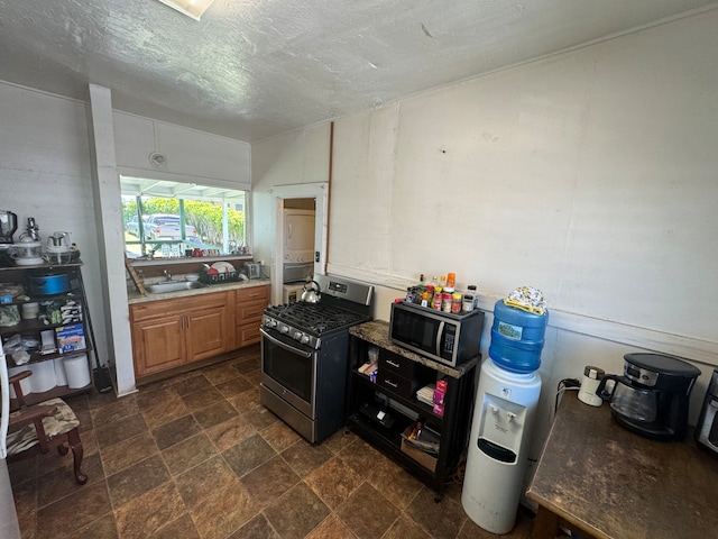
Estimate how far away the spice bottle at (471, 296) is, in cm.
181.0
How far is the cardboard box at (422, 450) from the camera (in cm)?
186.9
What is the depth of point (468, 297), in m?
1.75
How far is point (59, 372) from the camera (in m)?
2.44
